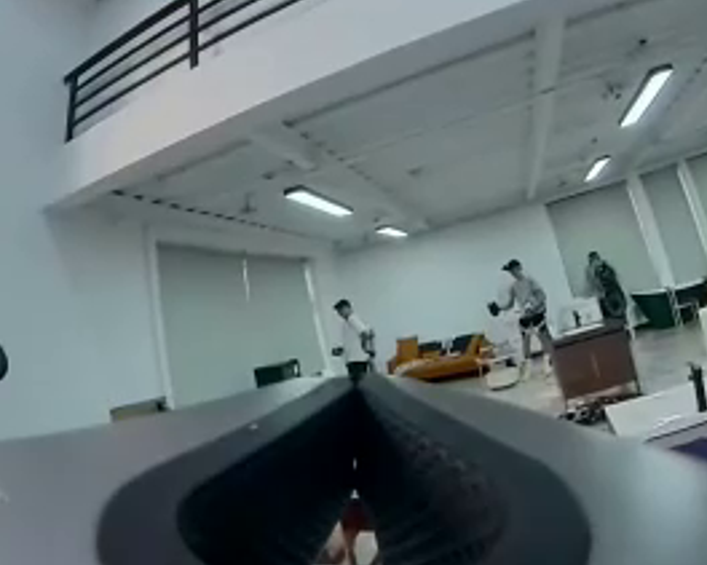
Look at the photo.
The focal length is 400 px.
- please estimate depth for the surface at (287, 57)
Answer in metres. Format: JSON
- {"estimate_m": 1.85}
- Who is nearer to the camera, the surface at (57, 282) or the surface at (520, 218)? Format: JSON
- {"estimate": "surface at (57, 282)"}
- Could you work out the distance between the surface at (57, 282) and the surface at (461, 218)? Answer in metres. Format: JSON
- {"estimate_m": 5.19}
- How far away does the surface at (212, 336) sit from the point where this was shot? Answer in metres. Format: JSON
- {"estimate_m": 4.34}
- closer one? the surface at (461, 218) / the surface at (614, 49)
Format: JSON
- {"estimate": "surface at (614, 49)"}
- Less than 4 m between the lens and the surface at (20, 156)? Format: JSON
- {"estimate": true}
